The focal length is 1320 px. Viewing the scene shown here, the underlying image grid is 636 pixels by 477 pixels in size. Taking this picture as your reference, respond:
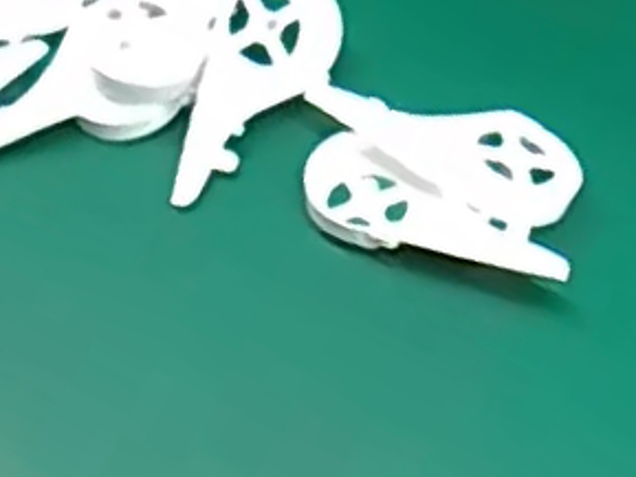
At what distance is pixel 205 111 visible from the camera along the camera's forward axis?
463 millimetres

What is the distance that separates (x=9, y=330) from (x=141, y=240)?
54 millimetres

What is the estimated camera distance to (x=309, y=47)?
1.596 feet

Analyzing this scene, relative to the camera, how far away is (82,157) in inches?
18.59

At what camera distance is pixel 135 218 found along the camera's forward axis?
0.460 meters

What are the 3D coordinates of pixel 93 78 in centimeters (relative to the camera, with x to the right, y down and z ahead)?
(-7.9, -5.7, 47.0)

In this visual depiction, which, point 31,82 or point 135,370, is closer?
point 135,370

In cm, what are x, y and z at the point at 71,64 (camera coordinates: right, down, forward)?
(-8.8, -6.2, 47.6)

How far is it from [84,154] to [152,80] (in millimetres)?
36

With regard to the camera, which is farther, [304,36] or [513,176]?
[304,36]

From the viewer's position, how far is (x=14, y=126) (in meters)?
0.473

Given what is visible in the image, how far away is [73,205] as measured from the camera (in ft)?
1.523

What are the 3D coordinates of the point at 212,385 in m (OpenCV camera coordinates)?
(-0.035, 0.048, 0.432)

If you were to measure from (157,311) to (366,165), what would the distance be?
0.286 ft

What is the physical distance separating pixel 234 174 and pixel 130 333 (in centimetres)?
6.6

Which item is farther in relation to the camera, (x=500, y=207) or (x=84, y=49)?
(x=84, y=49)

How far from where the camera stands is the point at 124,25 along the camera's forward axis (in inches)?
18.59

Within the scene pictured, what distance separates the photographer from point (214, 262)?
453 millimetres

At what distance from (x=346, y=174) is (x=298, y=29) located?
65mm

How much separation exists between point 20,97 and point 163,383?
0.122 meters

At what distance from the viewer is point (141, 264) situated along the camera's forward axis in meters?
0.454
